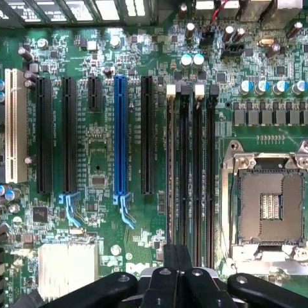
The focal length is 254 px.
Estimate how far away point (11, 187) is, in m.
0.203
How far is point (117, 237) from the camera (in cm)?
20.2
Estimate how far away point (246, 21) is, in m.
0.195
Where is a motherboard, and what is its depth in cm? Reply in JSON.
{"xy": [99, 160], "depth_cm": 20.2}
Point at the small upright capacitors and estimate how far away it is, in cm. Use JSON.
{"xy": [262, 86], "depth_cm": 18.8}
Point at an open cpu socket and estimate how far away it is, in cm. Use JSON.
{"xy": [269, 206], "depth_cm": 19.6}
